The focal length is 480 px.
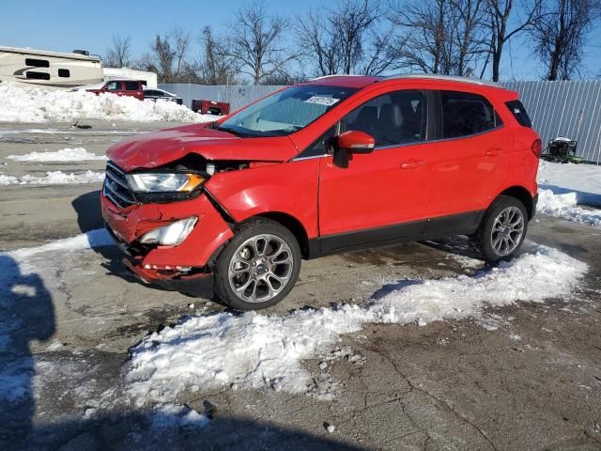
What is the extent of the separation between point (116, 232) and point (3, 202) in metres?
4.08

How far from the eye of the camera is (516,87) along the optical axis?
17.7 meters

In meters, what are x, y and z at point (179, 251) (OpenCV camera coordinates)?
(-0.89, 0.19, 3.50)

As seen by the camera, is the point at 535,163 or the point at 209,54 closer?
the point at 535,163

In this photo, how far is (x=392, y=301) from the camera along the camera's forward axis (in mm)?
4137

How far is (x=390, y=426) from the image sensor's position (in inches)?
104

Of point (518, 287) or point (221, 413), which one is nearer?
point (221, 413)

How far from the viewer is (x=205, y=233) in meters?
3.53

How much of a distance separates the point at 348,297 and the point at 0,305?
2830mm

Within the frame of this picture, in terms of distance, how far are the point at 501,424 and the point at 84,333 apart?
2.83 meters

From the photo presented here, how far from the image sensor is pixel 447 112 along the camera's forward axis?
4.71 meters

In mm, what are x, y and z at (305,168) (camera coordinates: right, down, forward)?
(42, -461, 3867)

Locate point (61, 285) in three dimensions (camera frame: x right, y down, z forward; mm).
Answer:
(-2104, 525, 4199)

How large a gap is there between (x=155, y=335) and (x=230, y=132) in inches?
76.7

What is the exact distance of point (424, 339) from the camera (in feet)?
11.8

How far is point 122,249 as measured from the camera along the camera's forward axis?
374cm

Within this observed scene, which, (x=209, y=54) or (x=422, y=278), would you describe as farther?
(x=209, y=54)

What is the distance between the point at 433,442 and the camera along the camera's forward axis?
254cm

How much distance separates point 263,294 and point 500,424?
6.48ft

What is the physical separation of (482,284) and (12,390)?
390 cm

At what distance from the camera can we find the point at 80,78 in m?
25.6

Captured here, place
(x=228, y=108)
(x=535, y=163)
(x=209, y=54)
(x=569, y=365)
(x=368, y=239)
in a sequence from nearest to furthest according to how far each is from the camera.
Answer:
1. (x=569, y=365)
2. (x=368, y=239)
3. (x=535, y=163)
4. (x=228, y=108)
5. (x=209, y=54)

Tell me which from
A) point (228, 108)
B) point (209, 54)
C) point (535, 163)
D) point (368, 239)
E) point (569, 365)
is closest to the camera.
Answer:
point (569, 365)
